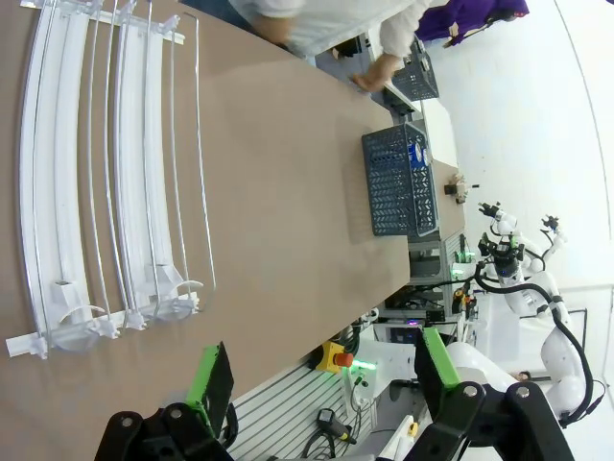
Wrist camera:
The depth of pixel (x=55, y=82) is 10 inches.
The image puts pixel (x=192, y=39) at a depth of 17 inches.
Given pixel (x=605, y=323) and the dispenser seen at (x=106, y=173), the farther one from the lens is pixel (x=605, y=323).
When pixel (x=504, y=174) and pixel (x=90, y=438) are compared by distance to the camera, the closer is pixel (x=90, y=438).
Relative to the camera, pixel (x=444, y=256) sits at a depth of 100 inches.
